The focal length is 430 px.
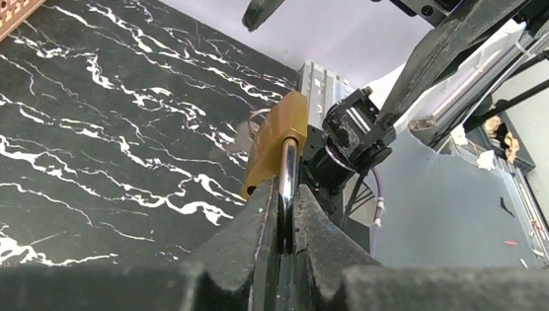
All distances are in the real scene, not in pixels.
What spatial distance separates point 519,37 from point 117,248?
27.54 inches

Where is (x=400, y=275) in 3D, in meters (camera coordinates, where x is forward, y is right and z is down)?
(0.034, 0.010, 0.010)

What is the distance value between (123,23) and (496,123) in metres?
2.763

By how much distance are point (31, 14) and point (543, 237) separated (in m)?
0.968

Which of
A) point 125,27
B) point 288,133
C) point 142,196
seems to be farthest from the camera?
point 125,27

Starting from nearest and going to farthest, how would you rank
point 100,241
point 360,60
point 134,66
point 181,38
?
point 100,241 → point 134,66 → point 181,38 → point 360,60

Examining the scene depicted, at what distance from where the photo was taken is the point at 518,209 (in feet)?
2.825

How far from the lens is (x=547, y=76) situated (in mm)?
1624

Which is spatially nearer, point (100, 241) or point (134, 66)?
point (100, 241)

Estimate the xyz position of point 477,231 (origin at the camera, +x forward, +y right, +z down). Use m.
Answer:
(0.735, 0.356, 0.133)

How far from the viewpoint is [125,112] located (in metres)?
0.529

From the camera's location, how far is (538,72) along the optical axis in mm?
1688

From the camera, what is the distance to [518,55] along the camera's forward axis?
0.717 metres

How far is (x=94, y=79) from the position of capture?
0.538m

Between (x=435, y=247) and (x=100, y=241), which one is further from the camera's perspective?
(x=435, y=247)

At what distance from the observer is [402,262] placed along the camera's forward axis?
591mm

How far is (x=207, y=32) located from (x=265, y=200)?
0.655 m

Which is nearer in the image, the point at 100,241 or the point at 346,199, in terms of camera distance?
the point at 100,241

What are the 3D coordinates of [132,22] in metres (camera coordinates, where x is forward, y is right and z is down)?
(0.648, -0.214, -0.202)

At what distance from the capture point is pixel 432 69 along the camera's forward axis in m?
0.156

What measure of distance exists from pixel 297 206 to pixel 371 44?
718 millimetres

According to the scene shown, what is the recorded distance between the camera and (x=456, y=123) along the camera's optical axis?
818 millimetres

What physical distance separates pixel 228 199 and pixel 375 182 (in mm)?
271
